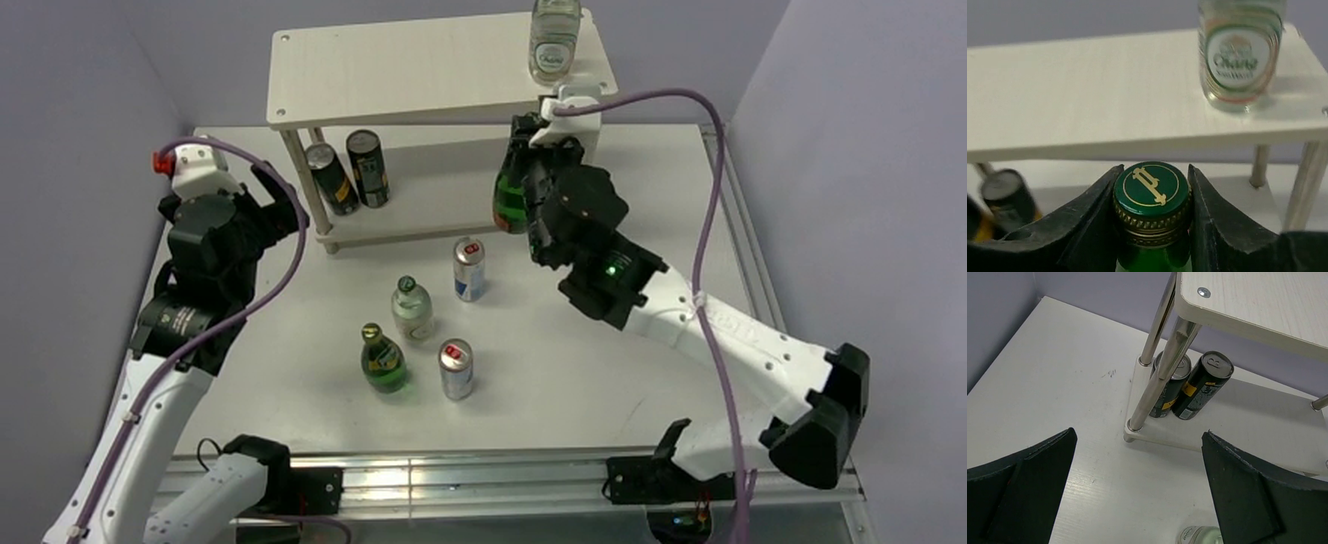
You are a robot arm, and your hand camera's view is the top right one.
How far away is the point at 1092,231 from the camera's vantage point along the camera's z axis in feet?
0.257

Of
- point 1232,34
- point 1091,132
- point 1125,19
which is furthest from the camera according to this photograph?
point 1125,19

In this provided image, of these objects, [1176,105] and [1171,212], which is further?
[1176,105]

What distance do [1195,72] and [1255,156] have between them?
24.9cm

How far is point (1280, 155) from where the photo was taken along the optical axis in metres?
0.667

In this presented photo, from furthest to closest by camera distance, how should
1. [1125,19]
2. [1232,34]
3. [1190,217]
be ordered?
[1125,19], [1232,34], [1190,217]

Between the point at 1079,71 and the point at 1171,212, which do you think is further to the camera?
the point at 1079,71

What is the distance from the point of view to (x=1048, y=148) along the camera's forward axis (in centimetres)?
28.3

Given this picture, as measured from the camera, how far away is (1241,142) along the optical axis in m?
0.274

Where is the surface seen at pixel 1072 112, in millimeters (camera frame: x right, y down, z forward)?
(-69, -22, 312)

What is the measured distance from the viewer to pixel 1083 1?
53.0 cm

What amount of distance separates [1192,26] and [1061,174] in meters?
0.413

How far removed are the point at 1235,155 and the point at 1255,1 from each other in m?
0.485

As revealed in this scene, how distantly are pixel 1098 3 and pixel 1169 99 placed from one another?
296mm

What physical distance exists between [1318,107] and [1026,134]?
25.4 centimetres

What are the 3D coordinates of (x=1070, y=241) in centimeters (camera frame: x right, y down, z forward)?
(-1.6, 2.2, 7.0)

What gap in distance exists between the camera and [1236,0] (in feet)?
0.735

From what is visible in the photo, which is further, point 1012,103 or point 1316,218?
point 1316,218

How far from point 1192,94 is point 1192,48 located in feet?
0.304

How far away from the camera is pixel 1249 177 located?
0.588 m

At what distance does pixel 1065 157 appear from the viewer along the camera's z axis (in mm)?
287

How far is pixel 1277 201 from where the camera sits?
2.013ft

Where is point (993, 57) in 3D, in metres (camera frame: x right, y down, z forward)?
(-0.188, -0.096, 0.416)
